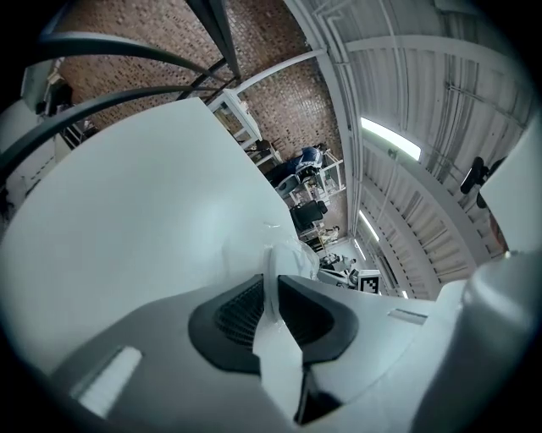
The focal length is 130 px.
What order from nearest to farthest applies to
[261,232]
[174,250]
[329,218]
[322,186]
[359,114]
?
[174,250], [261,232], [359,114], [322,186], [329,218]

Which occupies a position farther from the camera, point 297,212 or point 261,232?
point 297,212

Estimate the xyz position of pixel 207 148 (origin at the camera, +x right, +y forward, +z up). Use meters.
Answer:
(-0.121, 0.217, 0.127)

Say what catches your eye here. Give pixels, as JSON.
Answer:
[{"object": "bag", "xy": [292, 253]}]

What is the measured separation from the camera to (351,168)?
3427 mm

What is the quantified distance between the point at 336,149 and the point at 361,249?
4287 mm

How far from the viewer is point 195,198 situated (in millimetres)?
147

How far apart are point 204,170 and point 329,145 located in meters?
3.515

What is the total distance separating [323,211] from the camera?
9.849 feet

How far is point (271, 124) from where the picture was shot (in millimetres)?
2309

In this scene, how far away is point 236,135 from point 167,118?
1910 millimetres

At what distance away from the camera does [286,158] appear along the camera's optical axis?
9.705 ft

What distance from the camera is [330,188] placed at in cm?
314.1

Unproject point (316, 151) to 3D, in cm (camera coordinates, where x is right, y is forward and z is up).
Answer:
(73.8, 189.1, 100.8)

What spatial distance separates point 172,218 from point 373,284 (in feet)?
1.483

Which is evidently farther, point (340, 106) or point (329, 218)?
point (329, 218)

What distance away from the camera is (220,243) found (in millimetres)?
154

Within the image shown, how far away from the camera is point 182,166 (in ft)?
0.475
